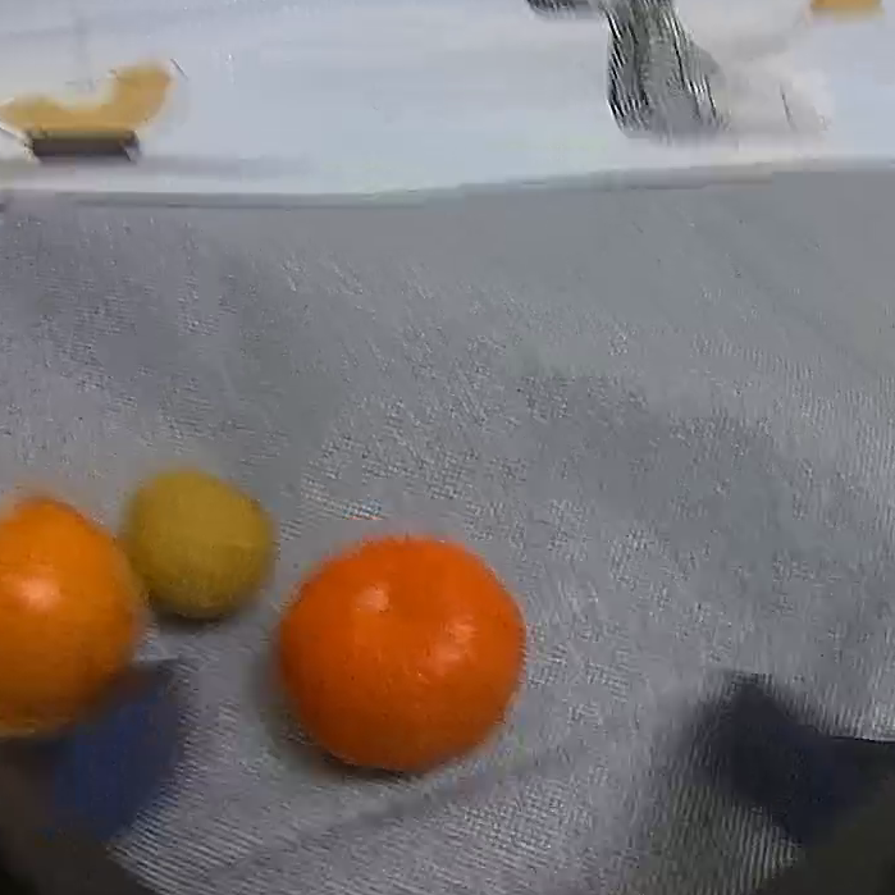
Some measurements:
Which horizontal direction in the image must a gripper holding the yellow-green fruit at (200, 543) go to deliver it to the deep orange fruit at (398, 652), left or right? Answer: Right
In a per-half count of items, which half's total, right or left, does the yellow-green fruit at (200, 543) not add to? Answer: Right
